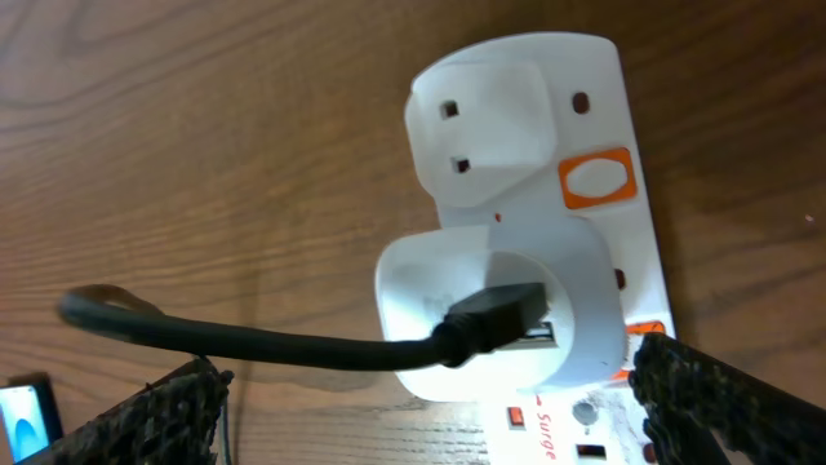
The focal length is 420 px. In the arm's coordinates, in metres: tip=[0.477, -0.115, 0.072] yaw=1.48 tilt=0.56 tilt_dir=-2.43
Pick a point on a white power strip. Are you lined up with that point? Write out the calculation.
White power strip: pixel (518, 115)
Where the gripper would land: (493, 307)
Gap right in the image ≈ 0.015 m
Gap up in the image ≈ 0.069 m
Image right, in the arm's axes = (cos(yaw), sin(yaw)) = (cos(1.48), sin(1.48)) = (0.091, 0.996)
Image up, in the arm's axes = (-sin(yaw), cos(yaw)) = (-0.996, 0.091)
Move = gap right × image right + gap up × image up = 0.015 × (0.091, 0.996) + 0.069 × (-0.996, 0.091) = (-0.067, 0.021) m
Goal = tip + move = (0.477, -0.115) + (-0.067, 0.021) = (0.410, -0.094) m
Length of the move = √((-0.067)² + 0.021²) = 0.070 m
Lined up (within 0.02 m)? 0.070 ≥ 0.02, so no
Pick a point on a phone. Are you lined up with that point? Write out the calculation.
Phone: pixel (32, 426)
Where the gripper would land: (493, 307)
Gap right in the image ≈ -0.363 m
Gap up in the image ≈ -0.133 m
Image right, in the arm's axes = (cos(yaw), sin(yaw)) = (cos(1.48), sin(1.48)) = (0.091, 0.996)
Image up, in the arm's axes = (-sin(yaw), cos(yaw)) = (-0.996, 0.091)
Move = gap right × image right + gap up × image up = -0.363 × (0.091, 0.996) + (-0.133) × (-0.996, 0.091) = (0.099, -0.374) m
Goal = tip + move = (0.477, -0.115) + (0.099, -0.374) = (0.576, -0.489) m
Length of the move = √(0.099² + (-0.374)²) = 0.387 m
Lined up (within 0.02 m)? 0.387 ≥ 0.02, so no
